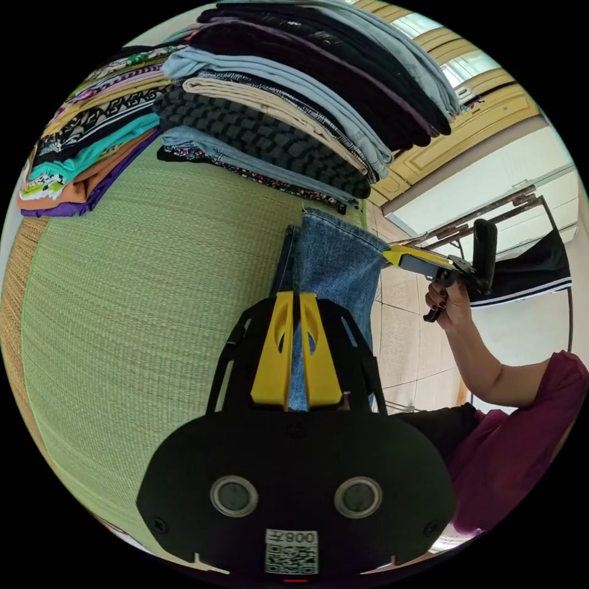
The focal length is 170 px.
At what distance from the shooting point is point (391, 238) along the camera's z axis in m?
1.834

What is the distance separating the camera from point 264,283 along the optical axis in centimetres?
29.6

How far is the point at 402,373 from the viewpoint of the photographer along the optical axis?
4.689 ft

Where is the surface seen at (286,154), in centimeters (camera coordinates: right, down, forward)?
(-2.3, -27.2, 25.4)

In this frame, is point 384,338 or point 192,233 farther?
point 384,338

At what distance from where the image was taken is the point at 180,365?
0.701 feet

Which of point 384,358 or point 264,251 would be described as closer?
point 264,251

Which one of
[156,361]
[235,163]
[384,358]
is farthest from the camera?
[384,358]

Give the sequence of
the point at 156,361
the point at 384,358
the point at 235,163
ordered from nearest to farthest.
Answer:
the point at 156,361
the point at 235,163
the point at 384,358

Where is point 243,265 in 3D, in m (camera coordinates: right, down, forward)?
(-0.095, -0.060, 0.287)

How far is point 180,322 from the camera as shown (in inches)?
8.95

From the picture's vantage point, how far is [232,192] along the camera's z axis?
0.303m

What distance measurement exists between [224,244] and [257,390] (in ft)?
0.909

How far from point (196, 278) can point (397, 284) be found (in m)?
1.817

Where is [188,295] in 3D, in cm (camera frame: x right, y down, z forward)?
(-17.4, -0.7, 23.9)

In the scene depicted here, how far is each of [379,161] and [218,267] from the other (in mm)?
411

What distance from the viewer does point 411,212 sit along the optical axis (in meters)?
1.692

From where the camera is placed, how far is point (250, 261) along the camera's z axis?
0.963ft

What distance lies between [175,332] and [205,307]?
0.063 meters

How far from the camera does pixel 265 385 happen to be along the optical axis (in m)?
0.067

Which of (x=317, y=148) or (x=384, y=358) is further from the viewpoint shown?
(x=384, y=358)

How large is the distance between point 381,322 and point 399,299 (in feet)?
1.311

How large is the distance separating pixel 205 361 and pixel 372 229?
6.327 feet
